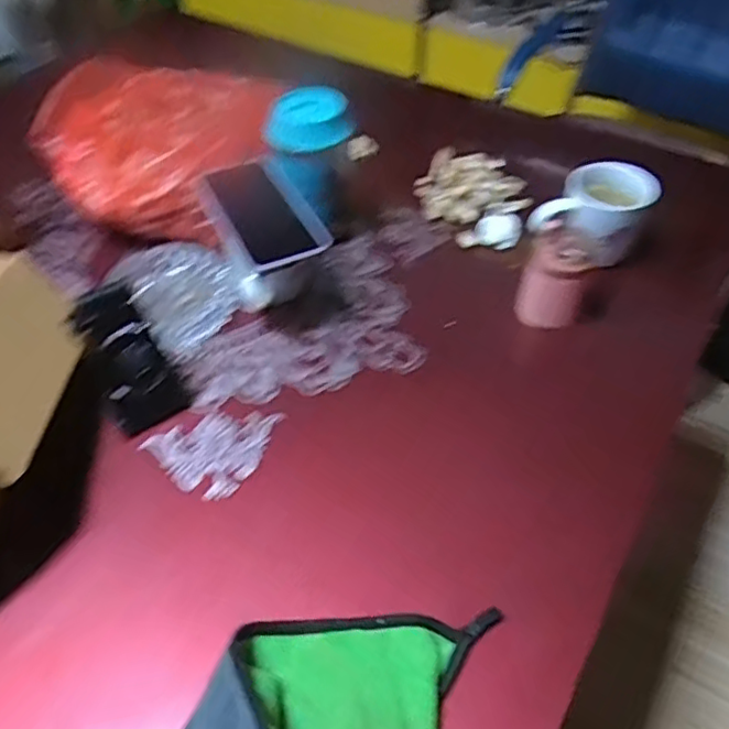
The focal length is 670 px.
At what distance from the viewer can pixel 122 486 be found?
1.748ft

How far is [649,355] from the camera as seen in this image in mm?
1546

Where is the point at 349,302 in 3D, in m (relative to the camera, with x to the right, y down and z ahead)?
(-0.015, -0.063, 0.676)

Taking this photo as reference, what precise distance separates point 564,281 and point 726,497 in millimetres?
1077

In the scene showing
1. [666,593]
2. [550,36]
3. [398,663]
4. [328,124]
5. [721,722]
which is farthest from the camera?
[550,36]

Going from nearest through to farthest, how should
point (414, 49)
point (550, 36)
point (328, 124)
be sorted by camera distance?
1. point (328, 124)
2. point (550, 36)
3. point (414, 49)

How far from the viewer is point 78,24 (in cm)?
219.8

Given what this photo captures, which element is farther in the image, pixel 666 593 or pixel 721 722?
pixel 666 593

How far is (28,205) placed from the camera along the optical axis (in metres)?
0.781

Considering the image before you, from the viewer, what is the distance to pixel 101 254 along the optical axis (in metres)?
0.720

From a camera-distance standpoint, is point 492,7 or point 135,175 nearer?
point 135,175

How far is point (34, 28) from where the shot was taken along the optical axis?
7.034 feet

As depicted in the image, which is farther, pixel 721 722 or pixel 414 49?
pixel 414 49

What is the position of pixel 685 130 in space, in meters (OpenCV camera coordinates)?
(0.710, -0.518, 1.480)

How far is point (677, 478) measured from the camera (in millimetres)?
1437

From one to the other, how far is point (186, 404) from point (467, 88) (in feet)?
6.531

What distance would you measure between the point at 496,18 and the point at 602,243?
1.619 meters

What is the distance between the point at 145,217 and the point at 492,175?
0.396 m

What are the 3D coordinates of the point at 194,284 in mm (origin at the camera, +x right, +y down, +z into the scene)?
(-169, -79, 666)

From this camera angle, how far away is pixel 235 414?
1.905 ft

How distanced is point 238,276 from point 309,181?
11.8 centimetres

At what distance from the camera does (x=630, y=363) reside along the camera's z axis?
5.032ft

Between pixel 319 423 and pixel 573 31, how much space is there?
164.2 cm
